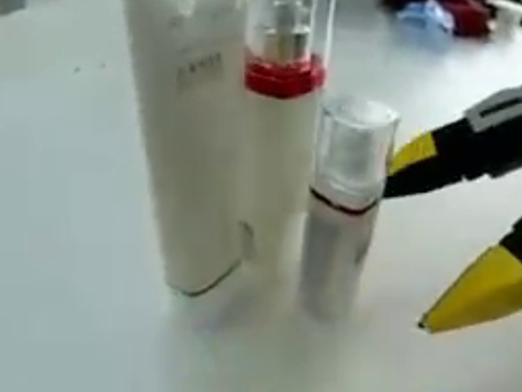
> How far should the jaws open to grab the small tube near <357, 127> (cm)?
Roughly 3.0 cm
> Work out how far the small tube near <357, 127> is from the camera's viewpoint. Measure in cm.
Roughly 17.2 cm
